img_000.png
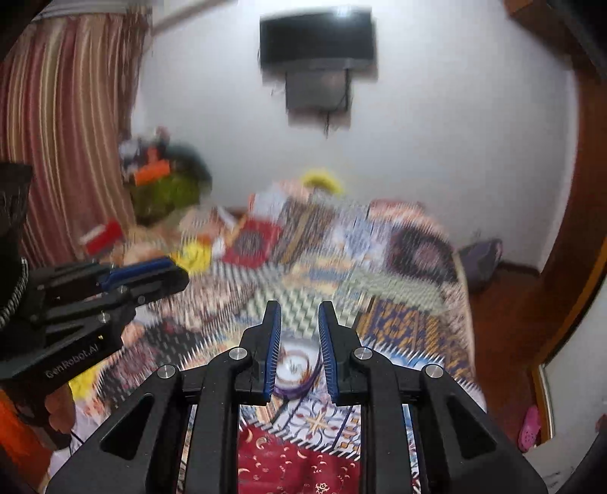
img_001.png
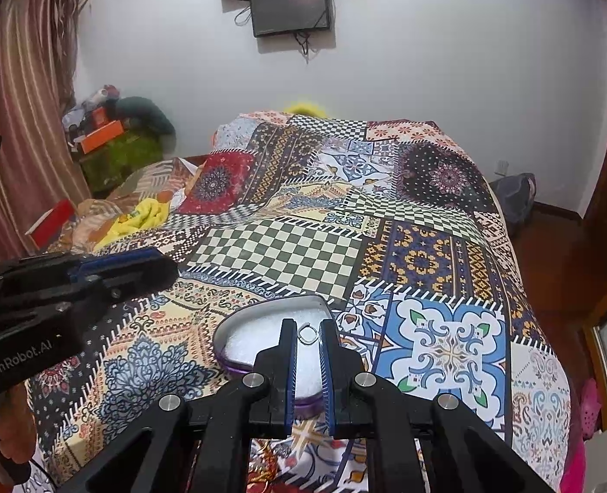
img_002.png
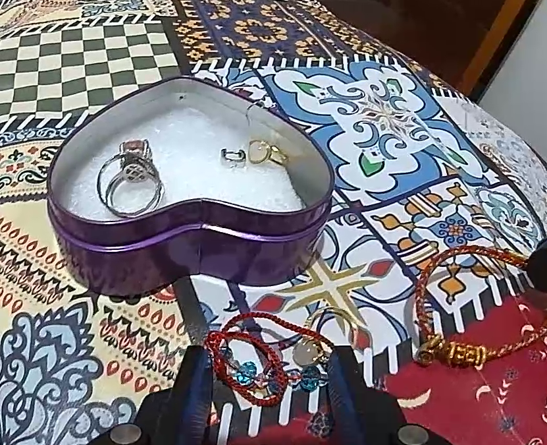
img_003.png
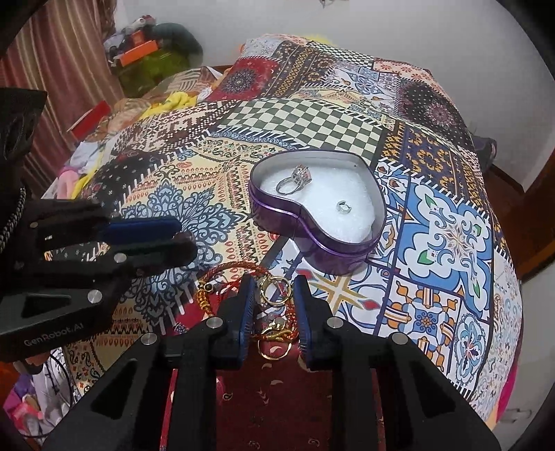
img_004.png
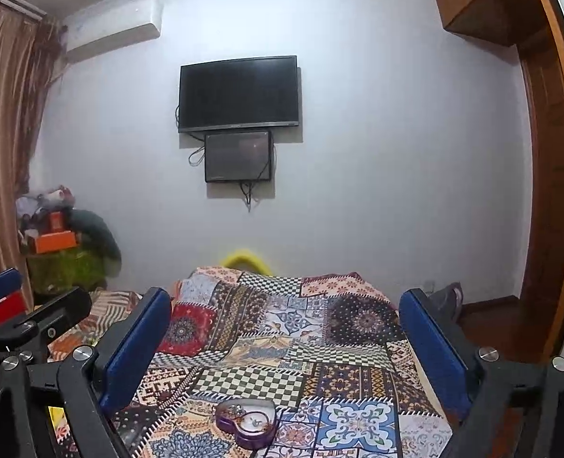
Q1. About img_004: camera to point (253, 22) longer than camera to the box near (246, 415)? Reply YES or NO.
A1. YES

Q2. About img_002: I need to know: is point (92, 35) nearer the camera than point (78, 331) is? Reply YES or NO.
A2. NO

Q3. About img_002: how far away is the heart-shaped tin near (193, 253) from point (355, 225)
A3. Roughly 0.08 meters.

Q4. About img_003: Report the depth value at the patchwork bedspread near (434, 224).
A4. I'd estimate 0.16 meters.

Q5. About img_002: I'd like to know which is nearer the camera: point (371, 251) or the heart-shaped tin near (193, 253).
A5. Should be the heart-shaped tin near (193, 253).

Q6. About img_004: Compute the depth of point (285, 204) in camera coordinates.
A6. The camera is 1.76 meters from point (285, 204).

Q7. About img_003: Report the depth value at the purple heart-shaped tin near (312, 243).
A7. Approximately 0.13 meters.

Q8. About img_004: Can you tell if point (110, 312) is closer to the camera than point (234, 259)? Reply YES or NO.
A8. YES

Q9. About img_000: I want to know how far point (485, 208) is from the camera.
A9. 1.26 meters, roughly.

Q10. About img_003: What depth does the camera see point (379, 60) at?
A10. That's 0.52 meters.

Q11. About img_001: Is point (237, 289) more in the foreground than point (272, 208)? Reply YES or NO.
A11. YES

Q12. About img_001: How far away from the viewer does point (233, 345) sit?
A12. 0.19 meters from the camera.

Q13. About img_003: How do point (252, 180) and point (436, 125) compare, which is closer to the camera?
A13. Point (252, 180), I think.

